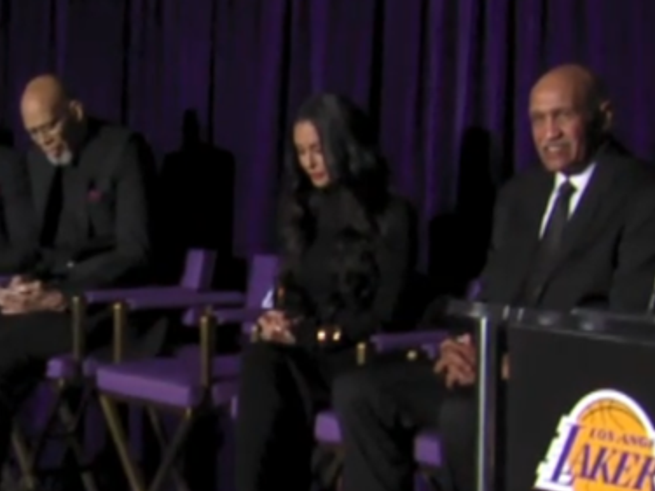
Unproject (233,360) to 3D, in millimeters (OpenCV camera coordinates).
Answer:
(-234, 288, 4478)

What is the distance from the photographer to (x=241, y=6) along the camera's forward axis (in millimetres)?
5645

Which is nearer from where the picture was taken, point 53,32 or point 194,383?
point 194,383

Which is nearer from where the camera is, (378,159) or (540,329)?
(540,329)

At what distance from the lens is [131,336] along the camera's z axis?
15.4 ft

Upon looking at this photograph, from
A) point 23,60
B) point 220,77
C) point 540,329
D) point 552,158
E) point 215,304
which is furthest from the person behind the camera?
point 23,60

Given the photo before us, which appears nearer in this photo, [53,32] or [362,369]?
[362,369]

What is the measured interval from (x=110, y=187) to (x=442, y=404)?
175 cm

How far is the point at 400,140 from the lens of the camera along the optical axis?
4.96 m

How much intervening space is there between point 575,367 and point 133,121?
13.8ft

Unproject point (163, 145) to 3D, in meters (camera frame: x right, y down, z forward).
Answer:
(-0.54, -0.33, 5.96)

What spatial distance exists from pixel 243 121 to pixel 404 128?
805 millimetres

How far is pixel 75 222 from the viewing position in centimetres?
513

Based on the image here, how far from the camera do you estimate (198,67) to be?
583 centimetres

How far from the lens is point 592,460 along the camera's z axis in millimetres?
2102

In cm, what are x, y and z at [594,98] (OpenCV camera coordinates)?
(56, -31, 377)

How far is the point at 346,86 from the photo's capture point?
517 centimetres

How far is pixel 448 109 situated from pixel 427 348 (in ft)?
3.87

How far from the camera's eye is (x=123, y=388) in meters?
4.43

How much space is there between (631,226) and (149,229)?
5.74ft

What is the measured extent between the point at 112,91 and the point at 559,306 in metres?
2.97

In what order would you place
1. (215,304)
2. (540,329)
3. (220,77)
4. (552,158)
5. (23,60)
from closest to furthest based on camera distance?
(540,329) < (552,158) < (215,304) < (220,77) < (23,60)

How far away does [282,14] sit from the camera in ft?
17.9
